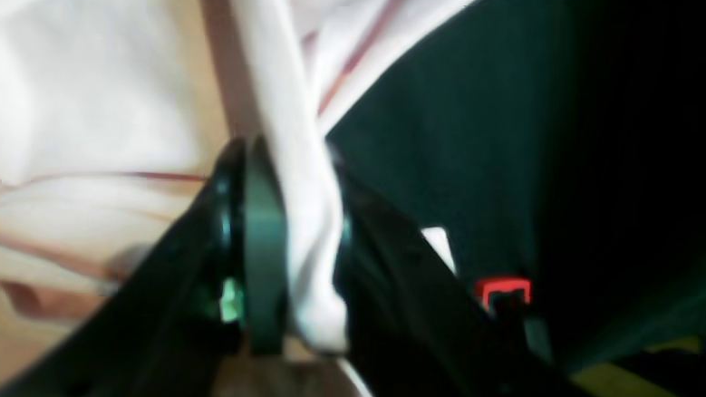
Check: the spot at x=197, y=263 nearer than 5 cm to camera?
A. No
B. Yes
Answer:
A
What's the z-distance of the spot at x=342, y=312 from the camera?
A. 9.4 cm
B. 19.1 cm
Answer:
A
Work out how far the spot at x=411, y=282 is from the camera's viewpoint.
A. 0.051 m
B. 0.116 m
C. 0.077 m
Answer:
C
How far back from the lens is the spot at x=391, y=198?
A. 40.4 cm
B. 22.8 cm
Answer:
B
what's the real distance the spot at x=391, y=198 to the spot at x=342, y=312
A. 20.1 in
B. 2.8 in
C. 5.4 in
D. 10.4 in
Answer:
C
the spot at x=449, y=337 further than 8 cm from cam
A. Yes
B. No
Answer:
B
